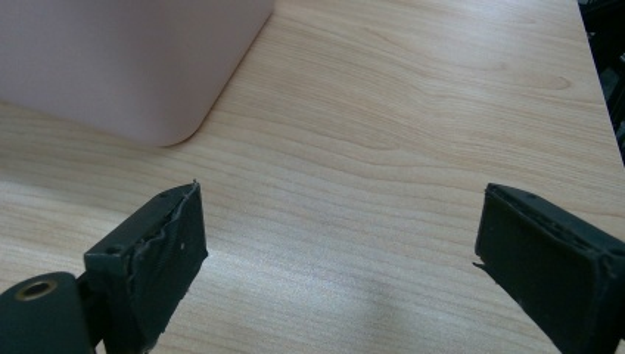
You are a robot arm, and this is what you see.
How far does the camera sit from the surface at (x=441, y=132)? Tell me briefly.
About 17.9cm.
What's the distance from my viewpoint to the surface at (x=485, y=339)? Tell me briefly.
The depth is 12.7cm.
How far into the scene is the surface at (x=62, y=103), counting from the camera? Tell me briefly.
Roughly 14.7cm from the viewpoint.
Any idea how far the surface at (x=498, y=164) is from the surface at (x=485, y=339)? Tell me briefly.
Somewhere around 9.0cm.
